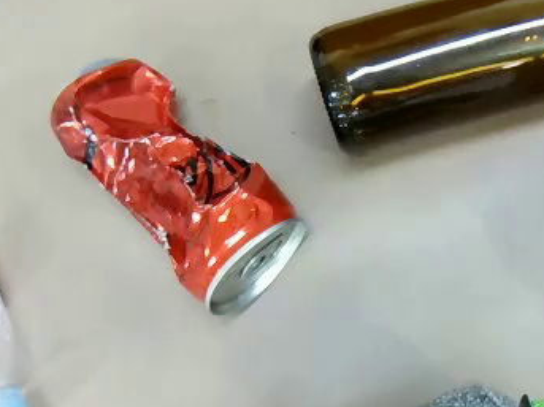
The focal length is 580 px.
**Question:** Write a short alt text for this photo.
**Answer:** A crumpled drink can and part of a glass bottle lie on a pale surface.

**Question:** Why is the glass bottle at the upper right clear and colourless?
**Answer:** It isn't colourless; the glass is dark brown.

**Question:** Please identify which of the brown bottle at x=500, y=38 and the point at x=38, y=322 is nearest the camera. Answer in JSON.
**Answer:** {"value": "brown bottle at x=500, y=38"}

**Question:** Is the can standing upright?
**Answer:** No, it is lying on its side.

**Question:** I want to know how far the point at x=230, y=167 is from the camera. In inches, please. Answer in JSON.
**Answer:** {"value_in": 8.8}

